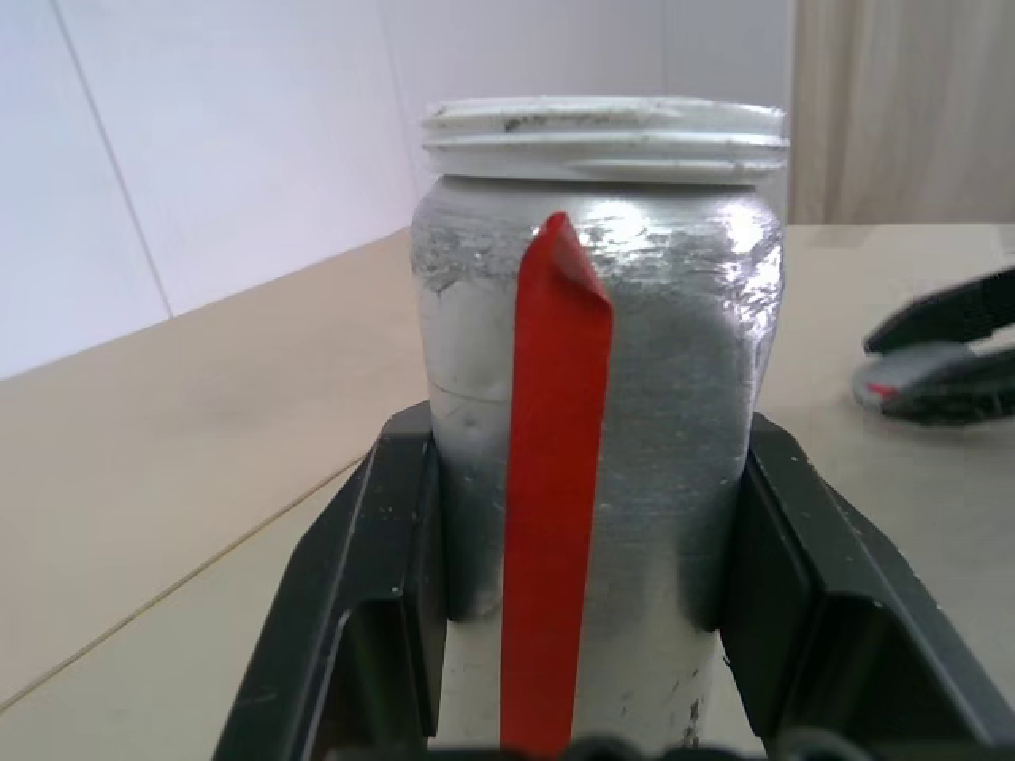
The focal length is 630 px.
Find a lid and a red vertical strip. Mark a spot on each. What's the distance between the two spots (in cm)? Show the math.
Lid: pixel (519, 138), depth ≈ 5.9 cm
Red vertical strip: pixel (562, 309), depth ≈ 5.9 cm
Gap across the image ≈ 1.7 cm
Depth gap = 5.9 - 5.9 = 0.0 cm
Straight-line distance = √(gap across the image² + depth gap²) = √(1.7² + 0.0²) = 1.7 cm
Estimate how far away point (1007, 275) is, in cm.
25.9
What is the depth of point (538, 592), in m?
0.068
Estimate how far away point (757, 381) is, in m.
0.069
